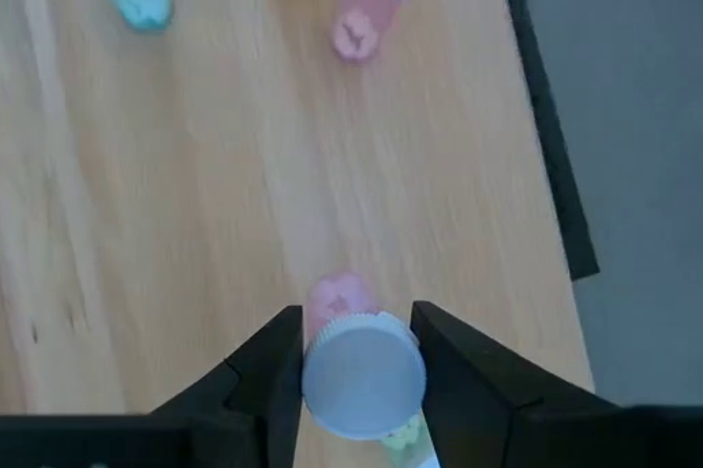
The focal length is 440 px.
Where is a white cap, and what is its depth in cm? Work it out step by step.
Location: (365, 374)
Edges: (360, 314), (366, 439)
Size in the image = √((366 - 360)² + (439 - 314)²) = 125 px
Physical size ≈ 2.5 cm
Distance = focal length × physical size / size in the image = 440 × 2.5 / 125 = 8.8 cm
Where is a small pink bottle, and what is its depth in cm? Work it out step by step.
Location: (362, 26)
Edges: (333, 30), (386, 30)
Size in the image = 386 - 333 = 53 px
Physical size ≈ 2.3 cm
Distance = focal length × physical size / size in the image = 440 × 2.3 / 53 = 19.1 cm
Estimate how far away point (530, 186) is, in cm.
18.6
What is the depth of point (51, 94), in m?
0.319
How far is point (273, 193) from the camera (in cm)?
17.8
